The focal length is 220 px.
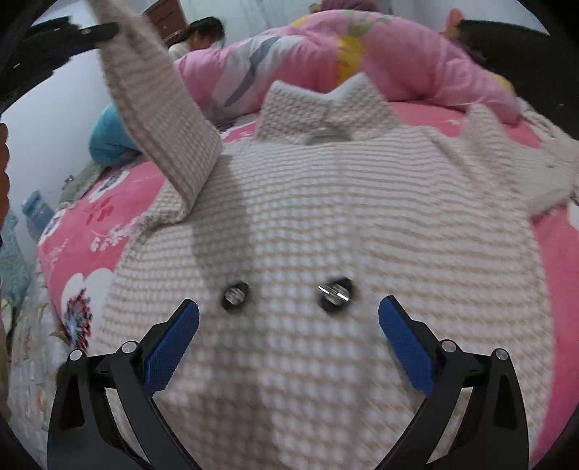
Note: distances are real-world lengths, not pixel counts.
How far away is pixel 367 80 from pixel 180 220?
0.366 m

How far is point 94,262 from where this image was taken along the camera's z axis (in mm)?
288

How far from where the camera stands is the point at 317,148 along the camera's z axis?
29.9cm

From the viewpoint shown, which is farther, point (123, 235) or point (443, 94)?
point (443, 94)

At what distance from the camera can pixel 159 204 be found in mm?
281

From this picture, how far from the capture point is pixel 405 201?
0.643ft

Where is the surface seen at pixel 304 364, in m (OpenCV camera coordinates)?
(0.011, 0.081, 0.131)

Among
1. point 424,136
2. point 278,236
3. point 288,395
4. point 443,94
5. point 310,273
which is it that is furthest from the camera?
point 443,94

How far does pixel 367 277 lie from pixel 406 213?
0.249 feet

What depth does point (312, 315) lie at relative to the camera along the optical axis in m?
0.151

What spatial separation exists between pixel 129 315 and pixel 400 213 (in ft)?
0.946

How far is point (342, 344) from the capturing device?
0.435 ft

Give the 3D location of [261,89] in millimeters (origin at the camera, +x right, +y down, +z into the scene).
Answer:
(-68, -398, 493)

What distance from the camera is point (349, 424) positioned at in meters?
0.098

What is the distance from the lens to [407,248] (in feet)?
0.543

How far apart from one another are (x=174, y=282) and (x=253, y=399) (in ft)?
0.441

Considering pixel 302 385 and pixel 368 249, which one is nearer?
pixel 302 385
